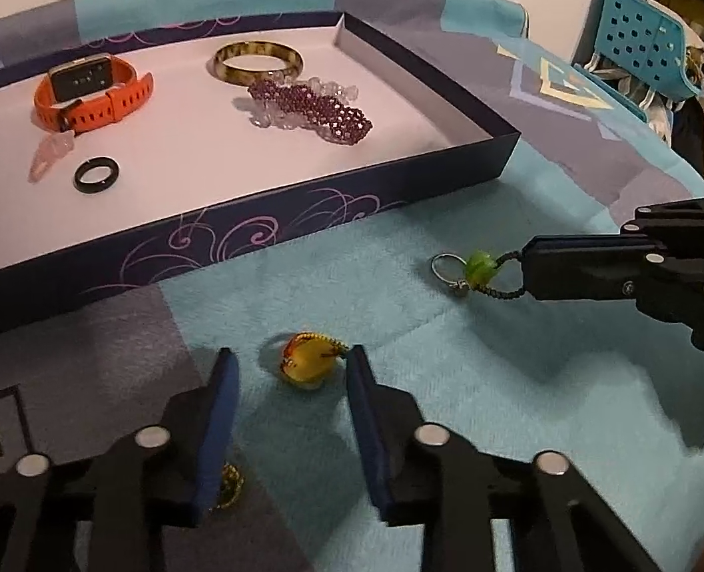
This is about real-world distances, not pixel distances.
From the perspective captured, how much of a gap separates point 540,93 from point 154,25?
1.168 ft

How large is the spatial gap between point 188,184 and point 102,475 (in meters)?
0.139

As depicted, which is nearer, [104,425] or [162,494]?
[162,494]

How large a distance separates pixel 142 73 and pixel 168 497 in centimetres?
26.0

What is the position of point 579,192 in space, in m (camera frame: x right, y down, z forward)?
(0.154, -0.058, 0.239)

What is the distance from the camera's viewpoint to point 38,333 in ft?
0.370

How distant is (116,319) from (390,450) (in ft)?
0.339

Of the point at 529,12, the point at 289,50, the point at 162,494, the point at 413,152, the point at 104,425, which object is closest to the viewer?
the point at 162,494

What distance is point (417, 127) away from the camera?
0.778 feet

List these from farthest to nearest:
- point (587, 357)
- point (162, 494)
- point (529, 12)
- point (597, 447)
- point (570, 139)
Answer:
point (529, 12) > point (570, 139) > point (587, 357) > point (597, 447) > point (162, 494)

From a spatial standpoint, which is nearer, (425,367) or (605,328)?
(425,367)

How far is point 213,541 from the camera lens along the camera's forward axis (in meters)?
0.094

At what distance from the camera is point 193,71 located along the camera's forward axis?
230 mm

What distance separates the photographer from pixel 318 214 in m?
0.158

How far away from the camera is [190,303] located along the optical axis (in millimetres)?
137

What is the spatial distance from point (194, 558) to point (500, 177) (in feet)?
0.766

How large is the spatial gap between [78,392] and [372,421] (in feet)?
0.306

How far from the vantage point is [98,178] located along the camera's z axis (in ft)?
0.520

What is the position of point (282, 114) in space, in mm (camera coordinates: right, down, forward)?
(-36, -92, 203)

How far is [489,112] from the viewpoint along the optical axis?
21.3 centimetres

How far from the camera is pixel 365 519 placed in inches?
4.27

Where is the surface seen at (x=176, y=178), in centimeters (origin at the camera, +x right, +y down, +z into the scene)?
(-7.9, -4.9, 16.9)

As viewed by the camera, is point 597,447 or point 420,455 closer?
point 420,455
